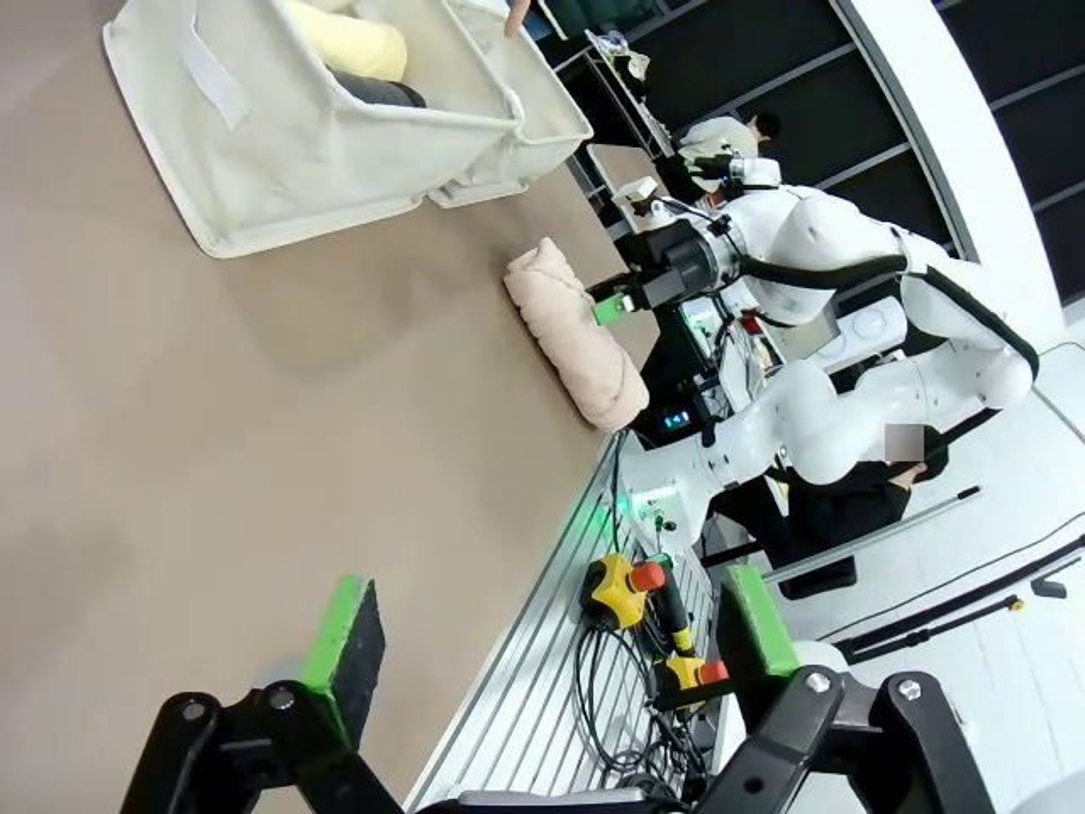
Q: How wide is the pinkish cream rolled towel at x=577, y=331 where the fingers would close on it? Measure in mm.
A: ~66 mm
Q: how big is the pinkish cream rolled towel at x=577, y=331 lengthwise
Measure in mm.
A: ~213 mm
Q: How far is the pinkish cream rolled towel at x=577, y=331 from the dark grey towel at x=385, y=89? Measure in mm.
A: ~305 mm
Q: what depth is the pale yellow towel at x=348, y=34 at
Measure in mm.
A: ~433 mm
